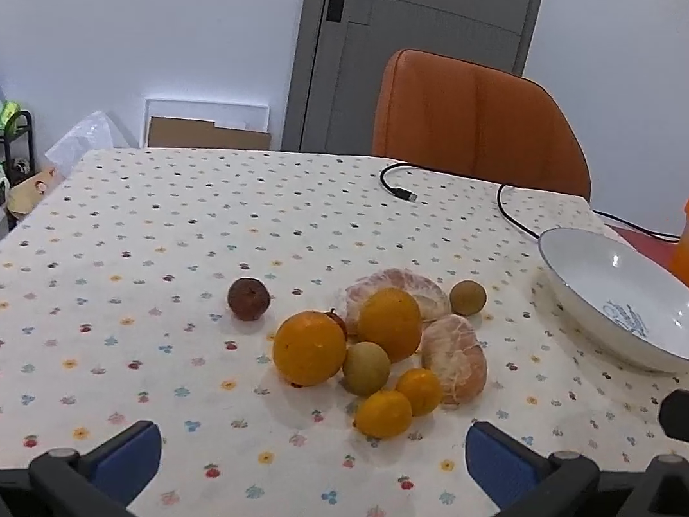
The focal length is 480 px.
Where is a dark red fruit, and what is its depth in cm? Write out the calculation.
Position in the image: (248, 298)
Edge pixels: (236, 280), (260, 317)
Span in pixels = √((260 − 236)² + (317 − 280)²) = 44 px
Physical span ≈ 2.6 cm
Distance from the camera = focal length × physical span / span in pixels = 480 × 2.6 / 44 = 28.4 cm
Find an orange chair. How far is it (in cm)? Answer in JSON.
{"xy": [478, 121], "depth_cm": 72.9}
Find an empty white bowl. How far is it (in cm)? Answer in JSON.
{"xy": [635, 305], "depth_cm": 38.9}
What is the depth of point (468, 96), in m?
0.701
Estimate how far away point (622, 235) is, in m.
0.590
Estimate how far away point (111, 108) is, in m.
1.520
